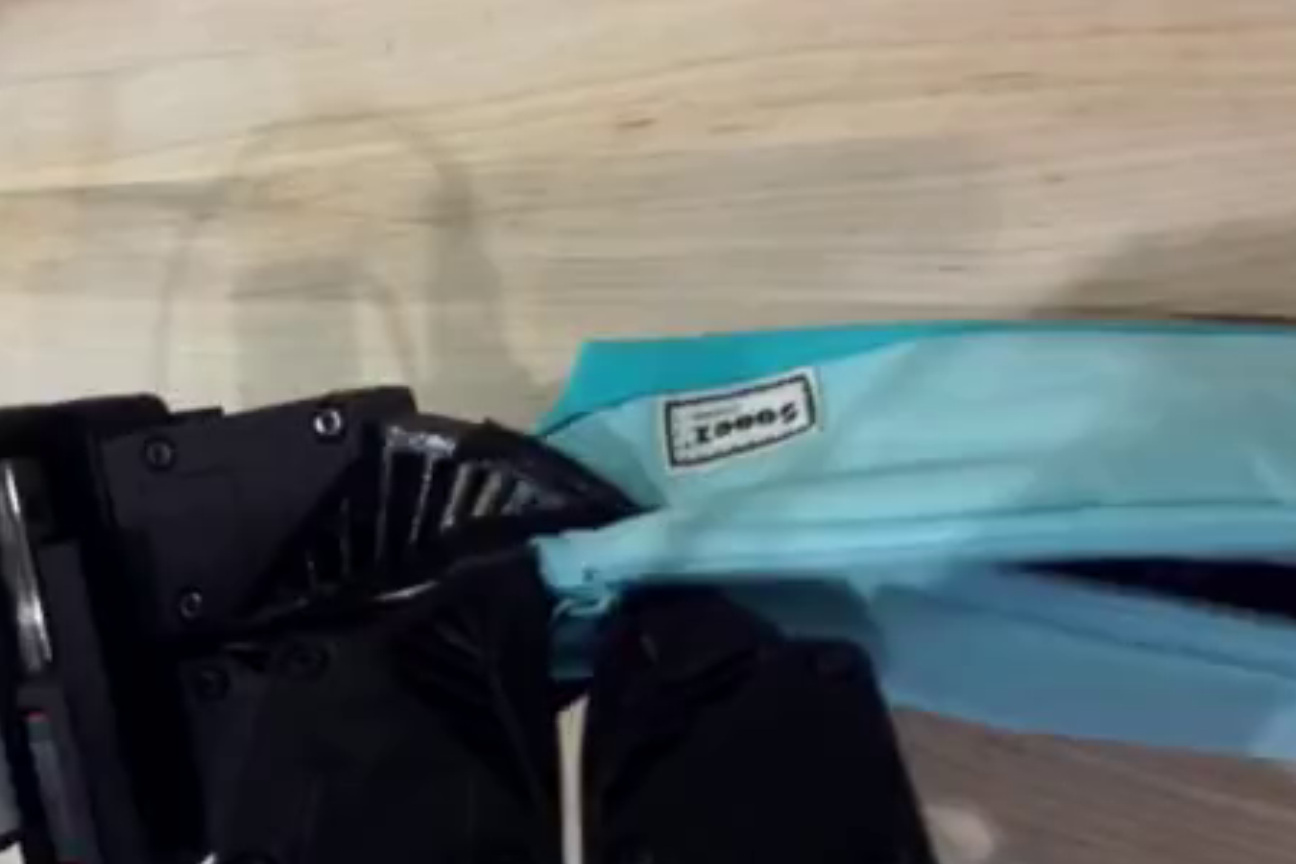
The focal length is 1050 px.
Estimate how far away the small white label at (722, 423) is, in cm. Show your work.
True size ≈ 3.1 cm
Opposite edges: (661, 436), (816, 405)
Size in pixels = sqrt((816 - 661)^2 + (436 - 405)^2) = 158 px
Depth = focal length * true size / size in pixels = 1050 * 3.1 / 158 = 20.6 cm
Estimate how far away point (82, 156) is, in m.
0.45
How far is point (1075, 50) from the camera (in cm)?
26.4
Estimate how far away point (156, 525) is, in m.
0.18
